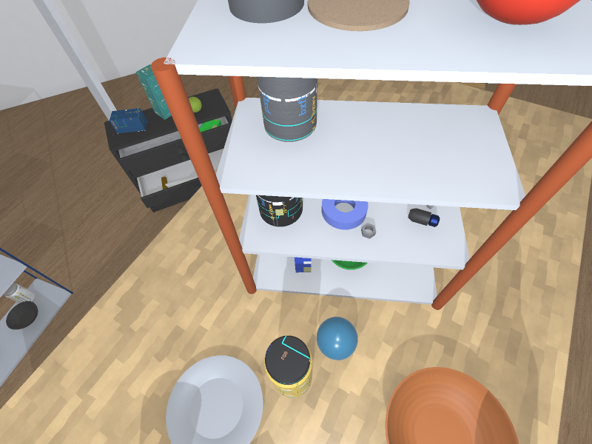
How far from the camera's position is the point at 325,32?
0.266 metres

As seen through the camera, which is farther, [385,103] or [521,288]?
[521,288]

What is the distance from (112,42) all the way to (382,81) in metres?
2.237

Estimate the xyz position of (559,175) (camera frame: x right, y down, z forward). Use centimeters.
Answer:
(23.2, -4.1, 29.5)

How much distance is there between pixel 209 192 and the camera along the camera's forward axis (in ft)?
1.198

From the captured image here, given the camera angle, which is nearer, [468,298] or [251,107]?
[251,107]

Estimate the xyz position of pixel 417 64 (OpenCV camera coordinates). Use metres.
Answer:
(0.087, -0.112, 0.238)

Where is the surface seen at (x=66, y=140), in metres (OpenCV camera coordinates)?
(-1.495, -0.527, 2.172)

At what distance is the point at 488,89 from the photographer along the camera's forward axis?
229.4 cm

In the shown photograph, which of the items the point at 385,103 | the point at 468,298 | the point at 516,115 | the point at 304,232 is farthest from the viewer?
the point at 516,115

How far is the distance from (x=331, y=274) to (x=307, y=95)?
362 mm

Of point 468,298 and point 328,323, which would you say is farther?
point 468,298

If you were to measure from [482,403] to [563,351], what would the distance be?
0.184m

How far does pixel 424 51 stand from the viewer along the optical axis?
0.246m

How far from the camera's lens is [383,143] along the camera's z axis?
1.315 ft

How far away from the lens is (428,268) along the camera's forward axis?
62.7cm

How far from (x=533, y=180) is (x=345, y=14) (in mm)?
683

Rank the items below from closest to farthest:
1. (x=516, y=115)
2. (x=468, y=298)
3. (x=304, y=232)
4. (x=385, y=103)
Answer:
(x=385, y=103) < (x=304, y=232) < (x=468, y=298) < (x=516, y=115)

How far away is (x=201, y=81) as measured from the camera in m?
2.468

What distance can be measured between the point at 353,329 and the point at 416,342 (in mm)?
125

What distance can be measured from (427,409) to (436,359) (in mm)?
79

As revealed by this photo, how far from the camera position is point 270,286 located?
62.0cm

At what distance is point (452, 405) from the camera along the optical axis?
19.98 inches
